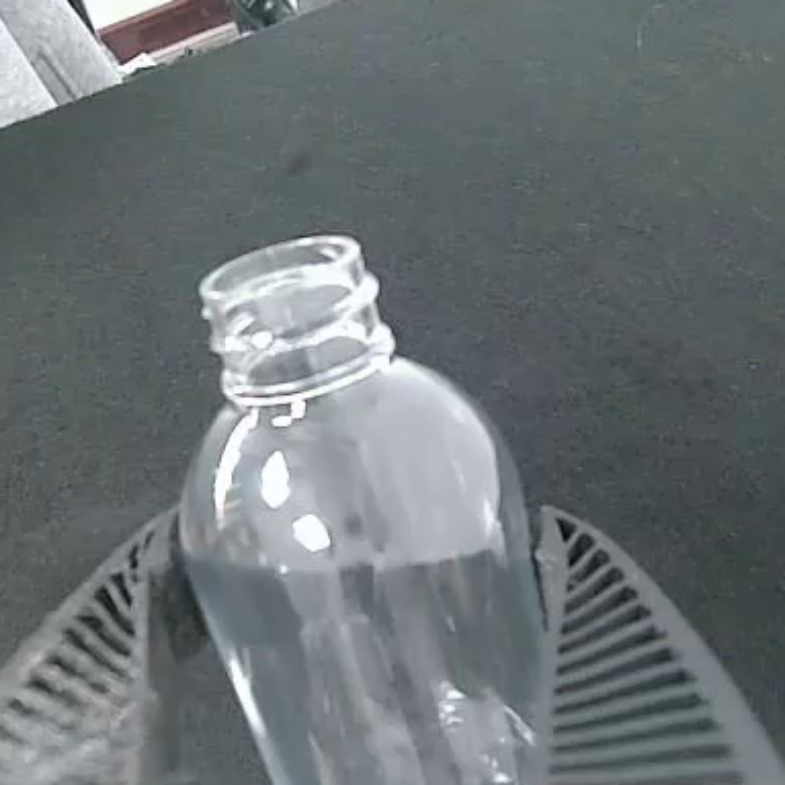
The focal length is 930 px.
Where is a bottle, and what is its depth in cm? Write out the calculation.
Pixel: (357, 556)
Opposite edges: (201, 605), (529, 554)
Size in the image = √((529 − 201)² + (605 − 554)²) = 332 px
Actual size ≈ 4.2 cm
Depth = focal length × actual size / size in the image = 930 × 4.2 / 332 = 11.8 cm
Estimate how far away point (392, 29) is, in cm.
41.5
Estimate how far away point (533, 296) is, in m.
0.311
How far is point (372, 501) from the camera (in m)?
0.110
